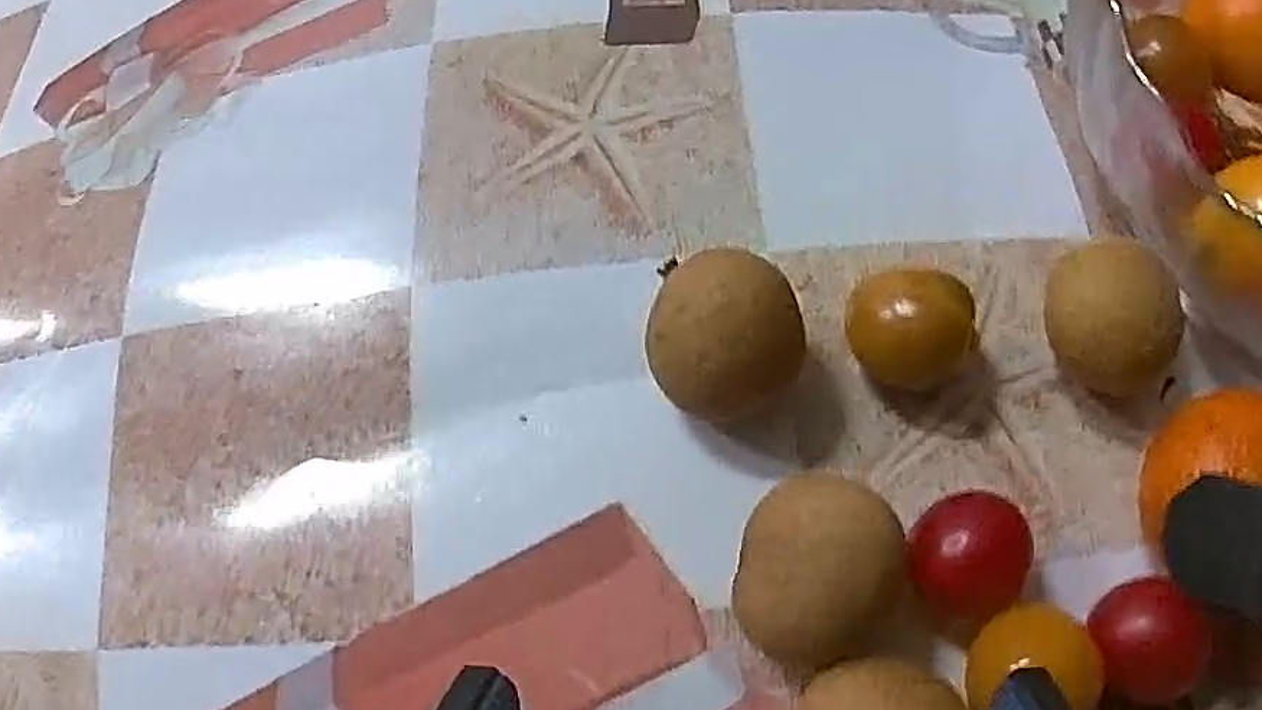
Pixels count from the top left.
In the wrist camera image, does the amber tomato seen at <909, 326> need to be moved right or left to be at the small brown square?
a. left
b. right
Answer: a
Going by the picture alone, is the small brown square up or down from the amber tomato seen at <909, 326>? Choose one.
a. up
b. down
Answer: a
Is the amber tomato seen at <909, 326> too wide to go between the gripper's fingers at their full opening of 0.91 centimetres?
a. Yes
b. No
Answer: a
